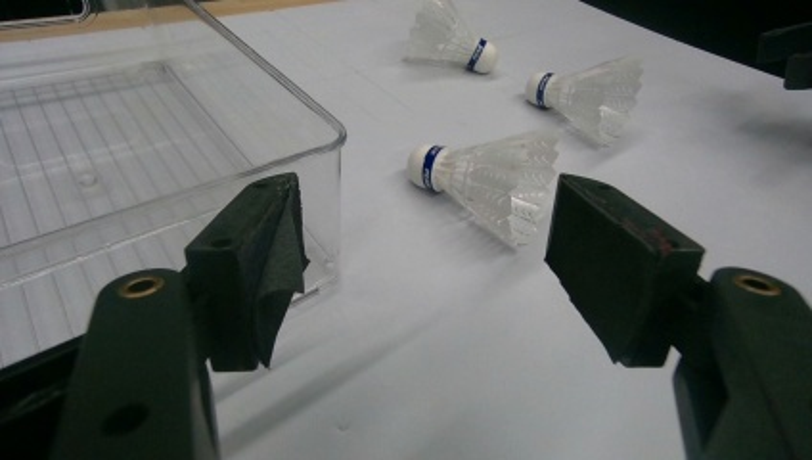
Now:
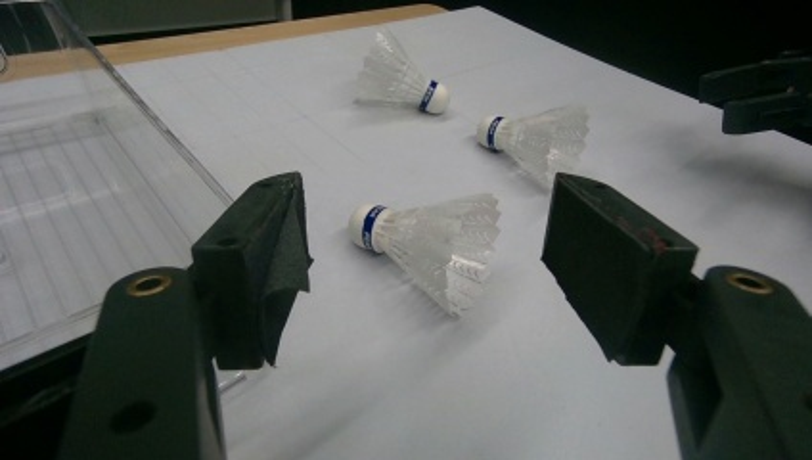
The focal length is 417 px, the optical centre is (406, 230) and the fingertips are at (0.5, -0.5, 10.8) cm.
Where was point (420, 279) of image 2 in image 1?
[478, 216]
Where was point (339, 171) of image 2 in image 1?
[393, 121]
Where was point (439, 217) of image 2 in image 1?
[496, 158]
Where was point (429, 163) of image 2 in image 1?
[480, 117]
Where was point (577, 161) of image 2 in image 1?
[627, 119]
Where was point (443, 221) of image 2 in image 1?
[499, 162]
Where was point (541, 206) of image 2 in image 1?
[589, 161]
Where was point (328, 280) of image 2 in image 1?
[389, 214]
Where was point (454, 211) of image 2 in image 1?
[511, 152]
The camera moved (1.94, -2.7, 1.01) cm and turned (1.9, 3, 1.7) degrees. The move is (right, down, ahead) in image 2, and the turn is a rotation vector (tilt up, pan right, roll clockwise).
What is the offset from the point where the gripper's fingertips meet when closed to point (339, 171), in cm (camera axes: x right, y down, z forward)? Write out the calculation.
Match in image 1: (393, 121)
Lens distortion: small
Without the rotation = (393, 121) rotated by (-1.9, -3, -1.7) degrees = (368, 136)
Disparity in y = 136 - 171 = -35 px
Pixels from centre = 136 - 230 = -94 px
Depth = (focal length * move down - pixels from centre * move ahead) / disparity = (417 * (-2.7) - (-94) * 1.01) / (-35) = (-1125.9 - (-94.94)) / (-35) = -1030.96 / (-35) = 29.5 cm
Right of the camera = (x - centre x) * depth / focal length = (339 - 406) * 29.5 / 417 = -4.7 cm
Down from the camera = (y - centre y) * depth / focal length = (171 - 230) * 29.5 / 417 = -4.2 cm
Offset = (right, down, depth) - fingertips = (-4.7, -4.2, 29.5) - (0.5, -0.5, 10.8) = (-5.2, -3.7, 18.7) cm
Would closing now pinch that exact spot? no
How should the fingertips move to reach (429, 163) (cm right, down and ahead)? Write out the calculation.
Match in image 1: (480, 117)
Lens distortion: small
Without the rotation = (480, 117) rotated by (-1.9, -3, -1.7) degrees = (454, 131)
Disparity in y = 131 - 163 = -32 px
Pixels from centre = 131 - 230 = -99 px
Depth = (focal length * move down - pixels from centre * move ahead) / disparity = (417 * (-2.7) - (-99) * 1.01) / (-32) = (-1125.9 - (-99.99)) / (-32) = -1025.91 / (-32) = 32.1 cm
Right of the camera = (x - centre x) * depth / focal length = (429 - 406) * 32.1 / 417 = 1.8 cm
Down from the camera = (y - centre y) * depth / focal length = (163 - 230) * 32.1 / 417 = -5.2 cm
Offset = (right, down, depth) - fingertips = (1.8, -5.2, 32.1) - (0.5, -0.5, 10.8) = (1.3, -4.7, 21.3) cm
Would closing now pinch that exact spot? no
